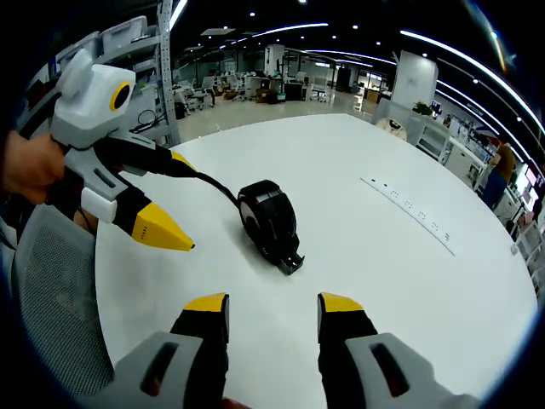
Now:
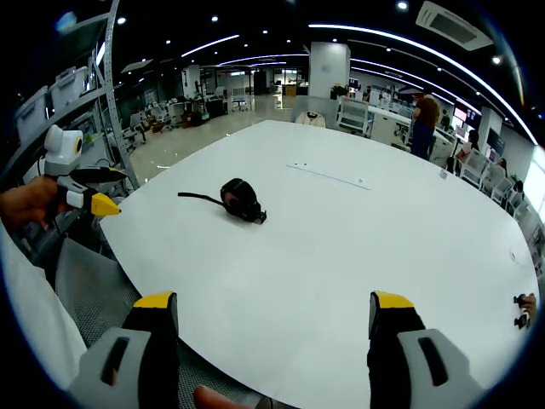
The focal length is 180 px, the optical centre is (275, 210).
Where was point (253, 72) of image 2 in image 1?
[338, 67]
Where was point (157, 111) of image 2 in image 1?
[232, 79]
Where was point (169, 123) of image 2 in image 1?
[243, 94]
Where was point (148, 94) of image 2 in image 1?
[228, 62]
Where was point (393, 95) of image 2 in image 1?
[470, 131]
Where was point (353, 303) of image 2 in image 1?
out of view
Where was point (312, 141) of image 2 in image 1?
[395, 154]
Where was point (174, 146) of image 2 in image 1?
[242, 118]
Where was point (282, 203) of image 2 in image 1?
[337, 243]
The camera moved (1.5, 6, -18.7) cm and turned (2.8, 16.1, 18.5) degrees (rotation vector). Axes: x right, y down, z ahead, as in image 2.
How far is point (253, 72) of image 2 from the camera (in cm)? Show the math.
Same point in image 1: (338, 67)
Lens distortion: too large to triangulate
Depth by eye ≈ 493.0 cm
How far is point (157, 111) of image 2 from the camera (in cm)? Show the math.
Same point in image 1: (232, 79)
Lens distortion: too large to triangulate
Depth by eye ≈ 382.4 cm
